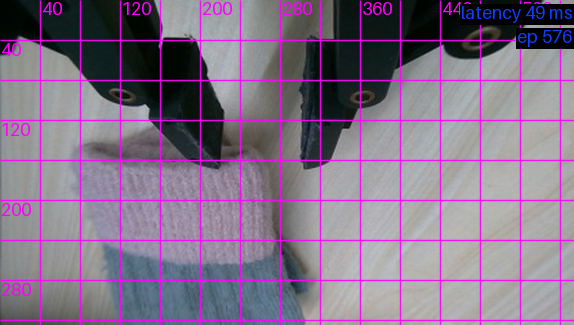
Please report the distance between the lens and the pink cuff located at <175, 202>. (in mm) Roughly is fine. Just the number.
129

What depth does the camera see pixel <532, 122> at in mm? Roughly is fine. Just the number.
122

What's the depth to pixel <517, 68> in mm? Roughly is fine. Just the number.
116

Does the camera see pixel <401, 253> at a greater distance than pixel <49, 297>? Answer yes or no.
No.

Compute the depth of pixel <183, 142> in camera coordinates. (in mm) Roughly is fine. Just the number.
83

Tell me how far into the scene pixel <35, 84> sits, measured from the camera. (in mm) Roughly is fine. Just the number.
150

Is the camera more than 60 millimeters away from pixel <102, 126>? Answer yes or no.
Yes.

